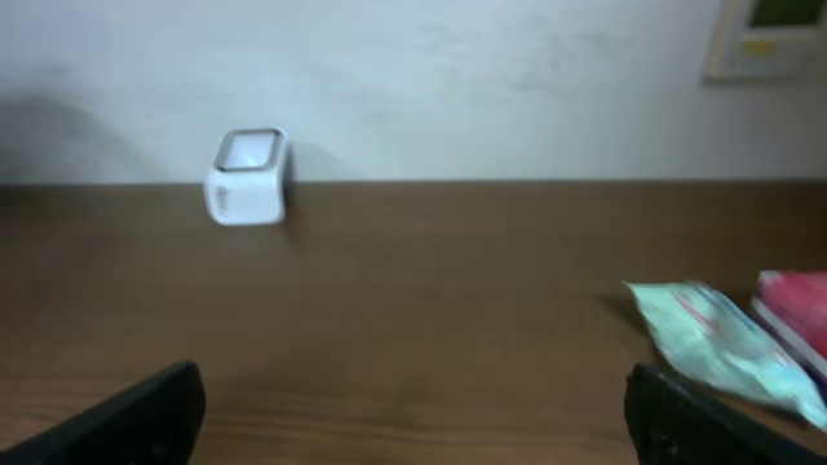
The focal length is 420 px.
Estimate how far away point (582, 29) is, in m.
0.521
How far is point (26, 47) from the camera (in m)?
0.570
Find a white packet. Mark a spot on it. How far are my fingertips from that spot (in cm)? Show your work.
Where the fingertips would meet: at (408, 384), depth ≈ 9.5 cm
White packet: at (719, 349), depth ≈ 27.4 cm
Forward = object depth − fingertip depth = 27.4 − 9.5 = 17.9 cm
Right of the fingertips ≈ 20.4 cm
Down from the fingertips ≈ 4.3 cm
Total distance = √(forward² + right² + down²) = √(17.9² + 20.4² + 4.3²) = 27.5 cm
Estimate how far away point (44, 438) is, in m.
0.062
